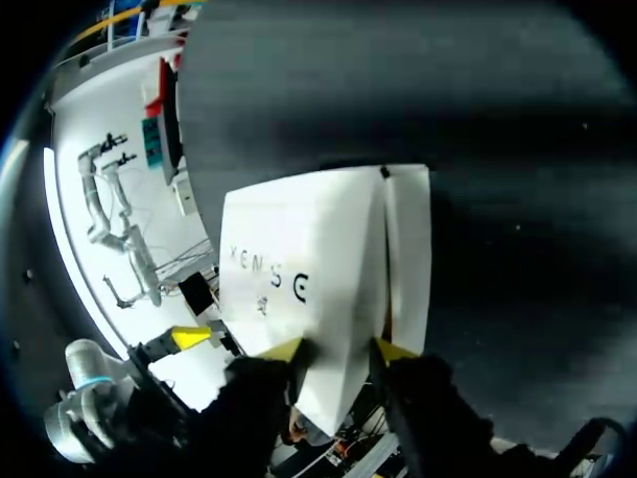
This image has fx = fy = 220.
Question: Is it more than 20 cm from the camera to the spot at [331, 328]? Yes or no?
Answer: No

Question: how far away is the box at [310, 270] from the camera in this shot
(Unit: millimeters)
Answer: 117 mm

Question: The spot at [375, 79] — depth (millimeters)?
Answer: 98 mm

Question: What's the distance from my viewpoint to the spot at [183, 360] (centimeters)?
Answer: 262.2 cm

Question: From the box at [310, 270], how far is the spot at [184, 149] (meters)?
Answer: 0.668 m

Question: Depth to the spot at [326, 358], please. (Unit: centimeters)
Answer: 11.0 cm

